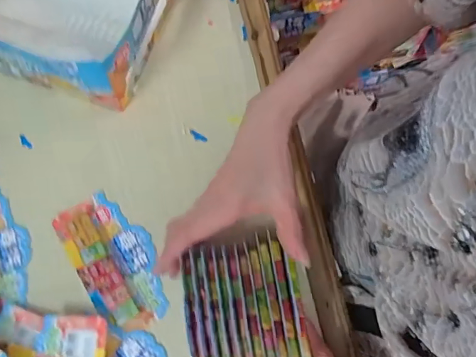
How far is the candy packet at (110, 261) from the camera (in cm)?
40.7
